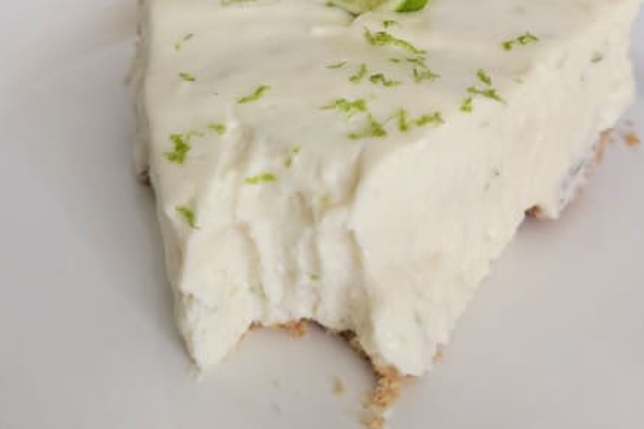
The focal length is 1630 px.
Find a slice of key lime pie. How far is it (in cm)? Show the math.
Pixel: (358, 130)
Endpoints: (151, 183), (628, 50)
Size in pixels = √((628 - 151)² + (183 - 50)²) = 495 px
Actual size ≈ 10.3 cm
Depth = focal length · actual size / size in pixels = 1630 · 10.3 / 495 = 33.9 cm
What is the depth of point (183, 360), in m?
0.327
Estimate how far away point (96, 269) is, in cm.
34.3
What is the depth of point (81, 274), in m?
0.342
